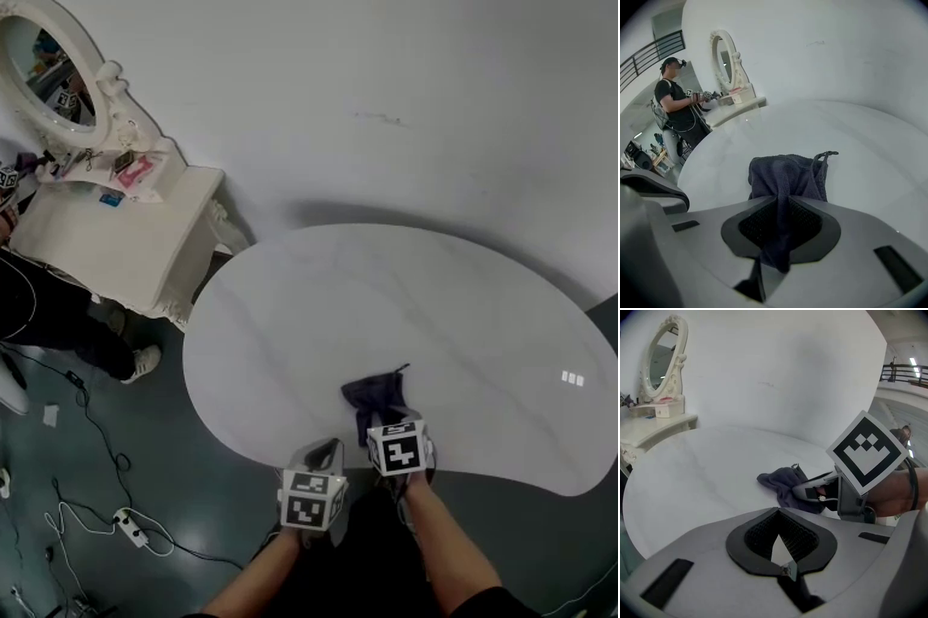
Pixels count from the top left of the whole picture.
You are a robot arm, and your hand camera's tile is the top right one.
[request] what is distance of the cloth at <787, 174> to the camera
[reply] The camera is 0.113 m from the cloth at <787, 174>.
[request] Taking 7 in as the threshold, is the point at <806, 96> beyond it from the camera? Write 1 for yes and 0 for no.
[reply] 1
